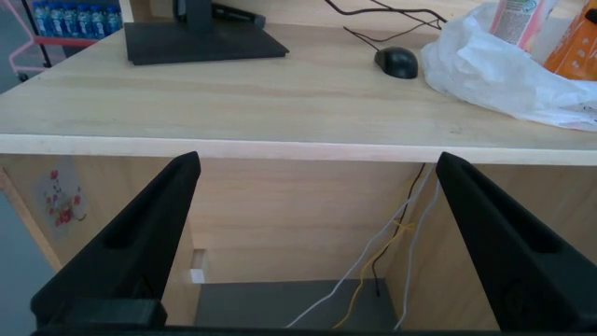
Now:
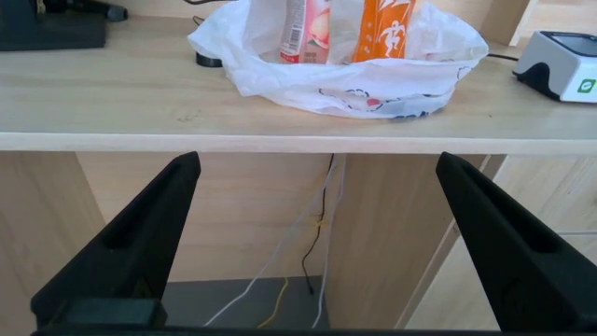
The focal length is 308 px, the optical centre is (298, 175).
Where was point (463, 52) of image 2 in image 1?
out of view
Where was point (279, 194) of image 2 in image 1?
[365, 198]
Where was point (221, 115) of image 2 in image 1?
[481, 128]
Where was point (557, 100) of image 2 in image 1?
out of view
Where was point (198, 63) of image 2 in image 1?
[389, 75]
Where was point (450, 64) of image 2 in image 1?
out of view
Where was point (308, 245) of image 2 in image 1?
[380, 248]
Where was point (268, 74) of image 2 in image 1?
[568, 92]
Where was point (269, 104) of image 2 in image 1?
[506, 117]
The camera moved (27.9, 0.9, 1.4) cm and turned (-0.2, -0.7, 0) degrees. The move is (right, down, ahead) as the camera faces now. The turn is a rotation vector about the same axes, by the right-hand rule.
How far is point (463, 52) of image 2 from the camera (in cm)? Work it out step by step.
Same point in image 1: out of view, so can't triangulate
Depth by eye ≈ 38.7 cm
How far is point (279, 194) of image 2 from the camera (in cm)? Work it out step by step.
Same point in image 1: (365, 198)
Lens distortion: small
With the camera's turn undone = (365, 198) rotated by (0.2, 0.7, 0) degrees = (369, 197)
Shift in x = 369 - 279 = 90 px
Pixels from centre = 369 - 298 = 71 px
Depth = (focal length * move right - pixels from centre * move ahead) / shift = (308 * 27.9 - 71 * 1.4) / 90 = (8593.2 - 99.4) / 90 = 8493.8 / 90 = 94.4 cm
